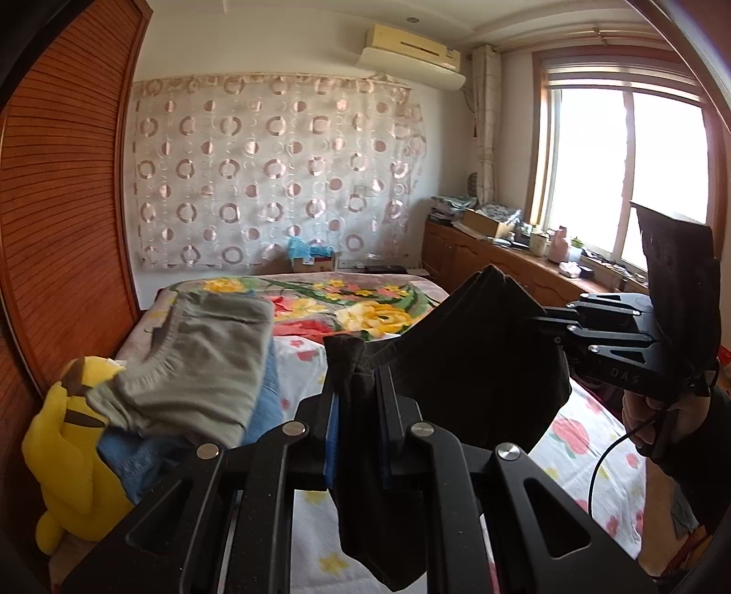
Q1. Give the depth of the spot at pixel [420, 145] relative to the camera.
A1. 2014 millimeters

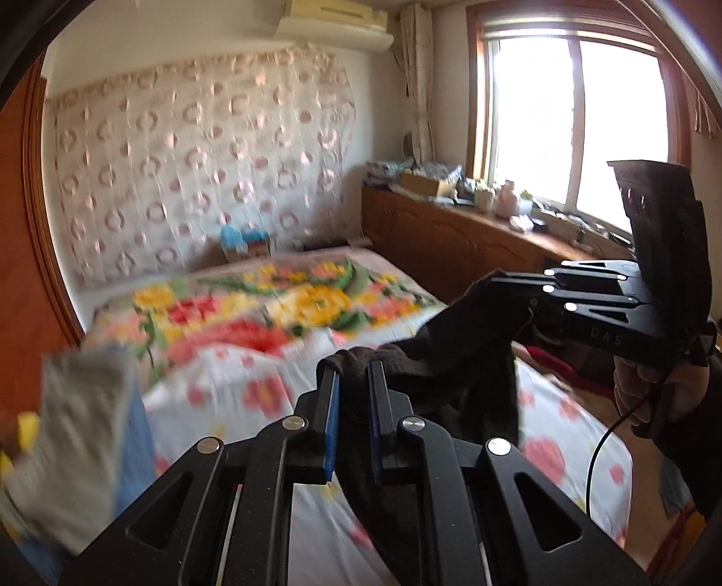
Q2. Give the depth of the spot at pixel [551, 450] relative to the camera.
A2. 256 millimeters

